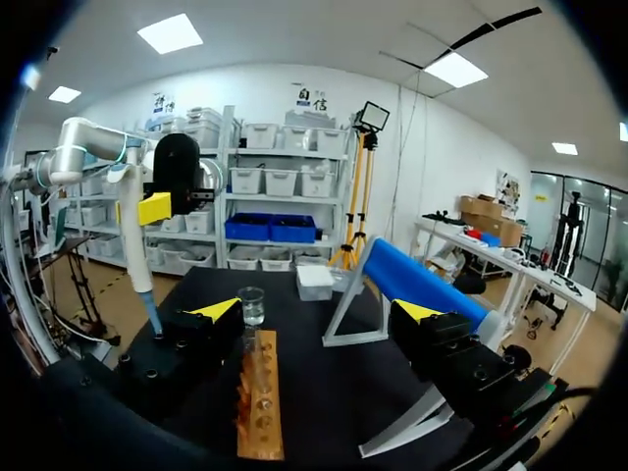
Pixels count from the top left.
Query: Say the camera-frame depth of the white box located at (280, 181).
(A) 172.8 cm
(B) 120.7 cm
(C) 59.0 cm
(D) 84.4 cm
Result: A
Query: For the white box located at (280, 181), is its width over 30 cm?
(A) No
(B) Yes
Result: A
